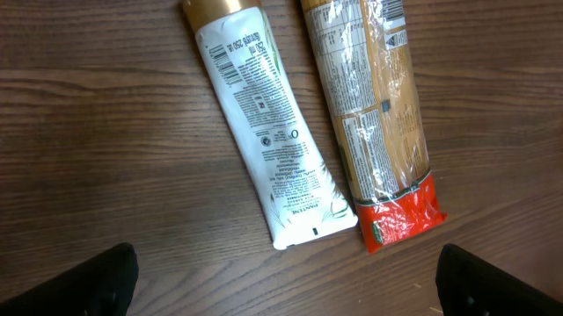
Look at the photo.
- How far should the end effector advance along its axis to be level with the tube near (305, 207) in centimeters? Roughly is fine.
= 11
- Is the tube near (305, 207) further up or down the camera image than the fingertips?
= up
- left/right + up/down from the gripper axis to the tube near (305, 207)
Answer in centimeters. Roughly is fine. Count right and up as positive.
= 2, -6
